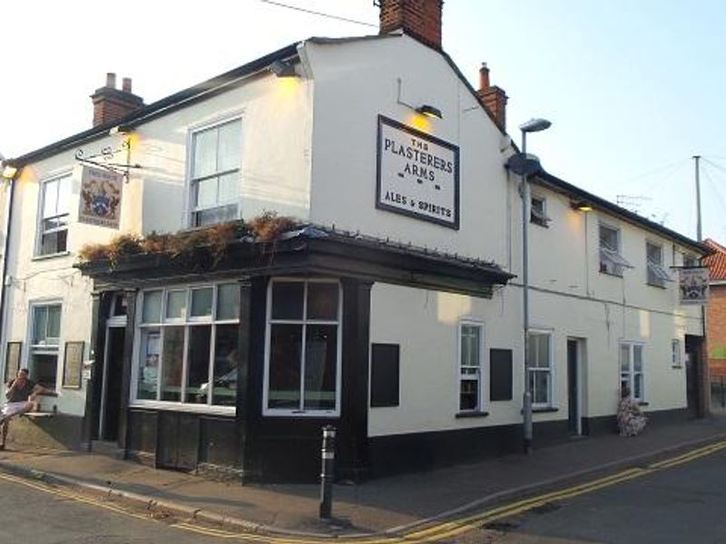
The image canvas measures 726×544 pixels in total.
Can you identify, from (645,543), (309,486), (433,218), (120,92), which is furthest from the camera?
(120,92)

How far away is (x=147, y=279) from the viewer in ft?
45.2

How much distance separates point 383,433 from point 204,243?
425 cm

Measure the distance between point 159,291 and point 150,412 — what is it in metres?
2.20

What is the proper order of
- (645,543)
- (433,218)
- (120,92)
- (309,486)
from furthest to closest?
(120,92), (433,218), (309,486), (645,543)

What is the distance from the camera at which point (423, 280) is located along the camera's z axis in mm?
13227

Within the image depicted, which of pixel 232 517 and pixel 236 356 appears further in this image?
pixel 236 356

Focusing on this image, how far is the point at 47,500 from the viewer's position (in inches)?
427

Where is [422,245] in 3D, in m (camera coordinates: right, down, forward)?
(1.07, -0.48, 13.49)

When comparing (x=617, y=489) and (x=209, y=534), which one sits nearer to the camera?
(x=209, y=534)

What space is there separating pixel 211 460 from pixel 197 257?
3.32 m

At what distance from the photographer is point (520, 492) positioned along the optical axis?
11.5 metres

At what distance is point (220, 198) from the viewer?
13.2 meters

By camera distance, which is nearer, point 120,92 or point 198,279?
point 198,279

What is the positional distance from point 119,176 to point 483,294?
748cm

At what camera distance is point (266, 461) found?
11.5 m

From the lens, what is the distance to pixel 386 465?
1220 cm

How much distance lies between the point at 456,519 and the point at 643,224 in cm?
1444

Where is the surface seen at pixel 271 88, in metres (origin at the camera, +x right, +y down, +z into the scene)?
(-1.51, -3.03, 12.42)

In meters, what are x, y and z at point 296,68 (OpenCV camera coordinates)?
(-1.06, -3.25, 12.01)

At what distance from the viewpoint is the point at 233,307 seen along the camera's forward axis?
41.1 feet

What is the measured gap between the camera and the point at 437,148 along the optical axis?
1415cm

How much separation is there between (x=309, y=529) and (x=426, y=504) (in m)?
2.07
